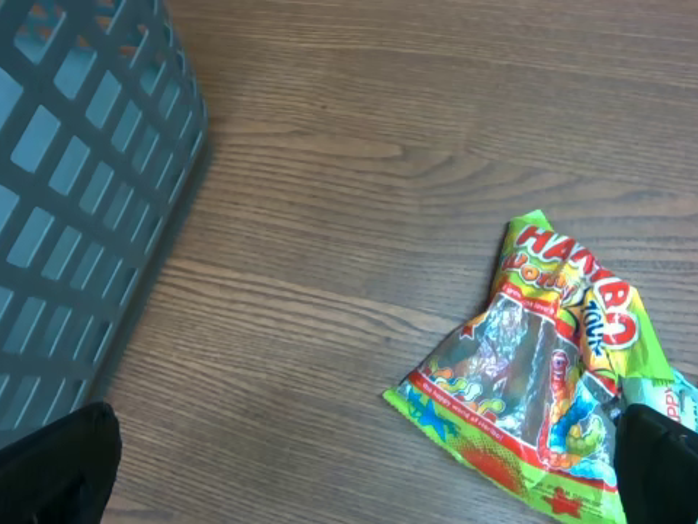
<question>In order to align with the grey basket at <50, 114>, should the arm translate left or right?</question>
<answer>Left</answer>
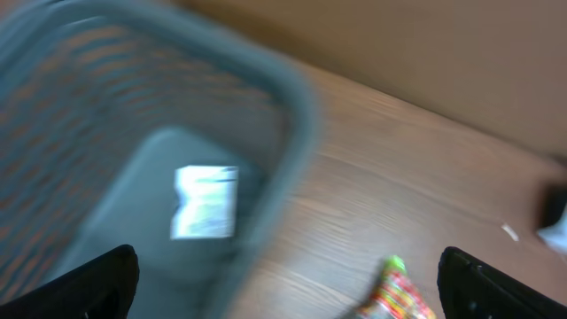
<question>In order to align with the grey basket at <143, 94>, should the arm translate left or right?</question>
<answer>Left</answer>
